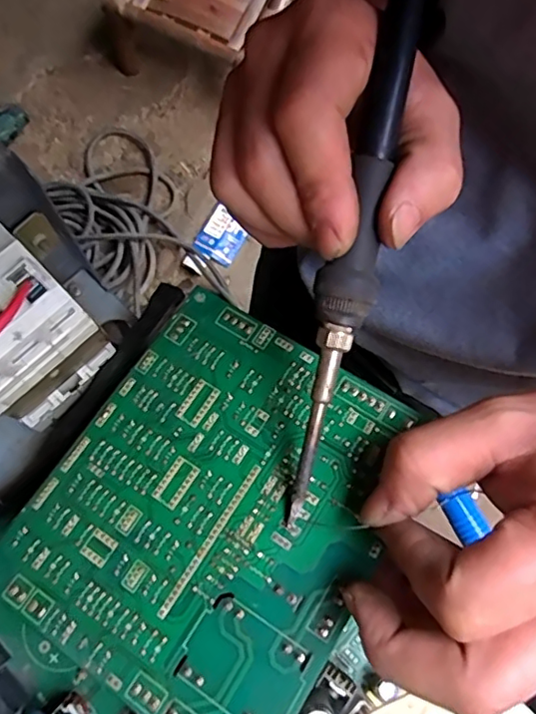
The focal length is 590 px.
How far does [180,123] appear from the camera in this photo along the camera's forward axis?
1.202 m

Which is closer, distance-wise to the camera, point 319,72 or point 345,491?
point 319,72

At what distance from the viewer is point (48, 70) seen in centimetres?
112.2

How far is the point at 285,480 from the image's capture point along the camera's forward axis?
222mm

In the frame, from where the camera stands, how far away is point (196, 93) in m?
1.199

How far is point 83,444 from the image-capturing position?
0.766ft

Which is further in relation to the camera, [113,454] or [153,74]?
[153,74]

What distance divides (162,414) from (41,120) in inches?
42.91

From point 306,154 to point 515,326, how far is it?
0.155m

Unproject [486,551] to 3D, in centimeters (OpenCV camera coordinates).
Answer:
(6.0, 5.4, 16.1)

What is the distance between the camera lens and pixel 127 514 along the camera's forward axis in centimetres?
22.1

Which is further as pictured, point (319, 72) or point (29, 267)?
point (29, 267)

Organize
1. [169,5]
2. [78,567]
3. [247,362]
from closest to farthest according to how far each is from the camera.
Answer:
1. [78,567]
2. [247,362]
3. [169,5]

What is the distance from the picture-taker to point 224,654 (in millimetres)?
200

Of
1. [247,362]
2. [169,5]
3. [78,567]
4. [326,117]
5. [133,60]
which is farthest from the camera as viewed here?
[133,60]

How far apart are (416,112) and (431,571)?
0.149m

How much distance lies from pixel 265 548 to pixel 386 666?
0.058 meters

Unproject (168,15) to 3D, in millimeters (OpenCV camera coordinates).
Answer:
(-176, -604, 1038)

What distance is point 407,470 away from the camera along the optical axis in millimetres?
191

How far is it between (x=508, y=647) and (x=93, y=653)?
5.28 inches

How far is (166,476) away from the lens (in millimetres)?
226

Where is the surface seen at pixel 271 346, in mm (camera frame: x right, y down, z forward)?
(2, -4, 244)

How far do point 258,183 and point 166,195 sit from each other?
1.036 metres
